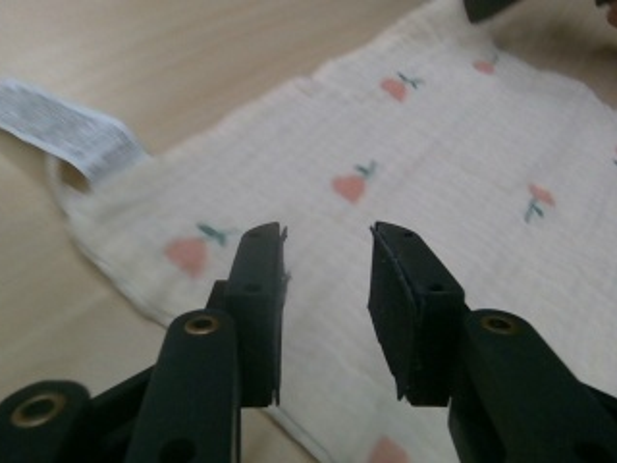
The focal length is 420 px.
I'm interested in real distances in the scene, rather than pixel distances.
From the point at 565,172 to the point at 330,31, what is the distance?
0.162 metres

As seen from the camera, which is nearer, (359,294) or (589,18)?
(359,294)

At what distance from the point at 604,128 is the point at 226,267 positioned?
0.251m

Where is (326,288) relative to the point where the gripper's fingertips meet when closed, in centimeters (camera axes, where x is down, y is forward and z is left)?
(1.5, 5.1, -0.3)

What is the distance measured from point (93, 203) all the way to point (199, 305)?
63 mm

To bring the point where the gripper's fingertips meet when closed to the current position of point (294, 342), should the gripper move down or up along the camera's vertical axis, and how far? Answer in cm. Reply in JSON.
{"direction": "down", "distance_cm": 3.2}

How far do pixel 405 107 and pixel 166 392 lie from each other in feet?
0.717

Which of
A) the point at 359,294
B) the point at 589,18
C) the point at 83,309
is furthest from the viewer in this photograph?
the point at 589,18

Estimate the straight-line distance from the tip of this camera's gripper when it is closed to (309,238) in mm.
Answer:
63

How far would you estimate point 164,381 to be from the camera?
58 millimetres

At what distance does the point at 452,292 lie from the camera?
70mm

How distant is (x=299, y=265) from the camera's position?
0.552 feet

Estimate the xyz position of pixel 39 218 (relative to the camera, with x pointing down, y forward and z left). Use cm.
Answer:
(-0.5, 15.6, 10.4)

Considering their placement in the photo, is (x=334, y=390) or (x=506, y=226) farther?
(x=506, y=226)

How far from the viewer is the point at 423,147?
223 mm

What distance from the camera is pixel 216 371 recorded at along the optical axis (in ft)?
0.195

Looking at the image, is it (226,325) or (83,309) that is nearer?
(226,325)

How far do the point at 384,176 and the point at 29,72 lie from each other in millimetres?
181

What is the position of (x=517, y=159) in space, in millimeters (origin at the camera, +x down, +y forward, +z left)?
(-39, 232, -113)

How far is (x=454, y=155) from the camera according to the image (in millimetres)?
224

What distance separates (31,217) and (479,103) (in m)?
0.243

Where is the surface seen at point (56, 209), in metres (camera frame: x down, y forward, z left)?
(-0.009, 0.160, 0.099)

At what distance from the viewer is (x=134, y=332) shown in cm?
14.0

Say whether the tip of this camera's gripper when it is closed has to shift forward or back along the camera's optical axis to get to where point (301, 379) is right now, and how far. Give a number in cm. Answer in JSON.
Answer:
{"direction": "forward", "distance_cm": 3.0}

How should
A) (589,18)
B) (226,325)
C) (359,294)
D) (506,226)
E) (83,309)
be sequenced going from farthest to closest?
(589,18) → (506,226) → (359,294) → (83,309) → (226,325)

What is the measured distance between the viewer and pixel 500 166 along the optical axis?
0.741 ft

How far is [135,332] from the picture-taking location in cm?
14.0
